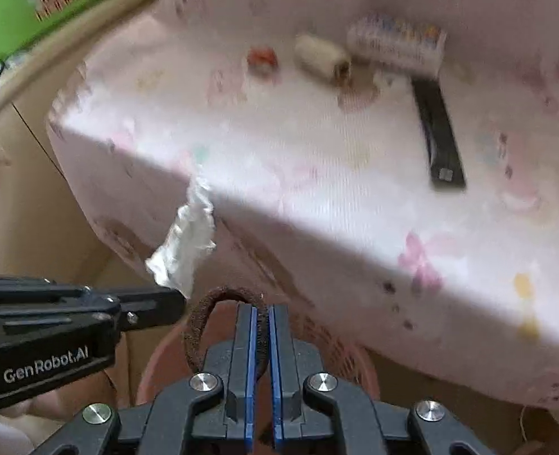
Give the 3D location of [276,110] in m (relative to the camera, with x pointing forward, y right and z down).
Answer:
(0.221, -0.001, -0.077)

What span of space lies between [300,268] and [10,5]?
0.56 metres

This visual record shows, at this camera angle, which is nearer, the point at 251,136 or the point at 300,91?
the point at 251,136

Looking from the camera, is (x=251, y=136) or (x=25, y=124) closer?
(x=251, y=136)

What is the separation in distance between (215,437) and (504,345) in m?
0.14

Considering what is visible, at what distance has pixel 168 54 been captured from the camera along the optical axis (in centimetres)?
29.5

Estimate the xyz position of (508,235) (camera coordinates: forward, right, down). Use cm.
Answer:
(14.7, 11.6, 0.4)

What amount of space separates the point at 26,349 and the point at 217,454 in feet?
0.20

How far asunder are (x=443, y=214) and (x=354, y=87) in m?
0.12

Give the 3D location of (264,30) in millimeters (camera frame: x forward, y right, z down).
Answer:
(294, -12, -189)

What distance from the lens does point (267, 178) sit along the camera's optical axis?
0.18m

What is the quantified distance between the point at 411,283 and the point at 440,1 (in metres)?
0.23

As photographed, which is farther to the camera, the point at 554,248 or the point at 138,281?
the point at 138,281

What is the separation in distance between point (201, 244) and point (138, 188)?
0.10m

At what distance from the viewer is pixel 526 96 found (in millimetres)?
210

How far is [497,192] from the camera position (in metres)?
0.16

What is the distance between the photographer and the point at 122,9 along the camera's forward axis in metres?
0.46

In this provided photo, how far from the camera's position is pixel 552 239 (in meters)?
0.14

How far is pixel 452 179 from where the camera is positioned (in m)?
0.17

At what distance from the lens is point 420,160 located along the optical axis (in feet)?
0.59

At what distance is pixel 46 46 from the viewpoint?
379mm

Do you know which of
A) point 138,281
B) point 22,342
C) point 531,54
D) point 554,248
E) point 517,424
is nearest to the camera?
point 22,342

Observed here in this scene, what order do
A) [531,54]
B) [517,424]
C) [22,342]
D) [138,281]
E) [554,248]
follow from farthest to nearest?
[138,281]
[517,424]
[531,54]
[554,248]
[22,342]
